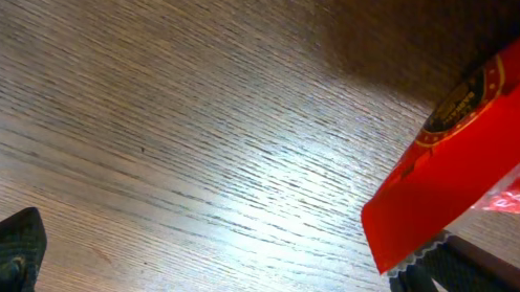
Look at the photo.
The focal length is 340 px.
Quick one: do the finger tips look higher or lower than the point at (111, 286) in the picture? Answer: In the picture, the finger tips appear higher than the point at (111, 286).
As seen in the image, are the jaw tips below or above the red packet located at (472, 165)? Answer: In the image, the jaw tips are below the red packet located at (472, 165).
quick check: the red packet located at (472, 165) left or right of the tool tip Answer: Easy: right.
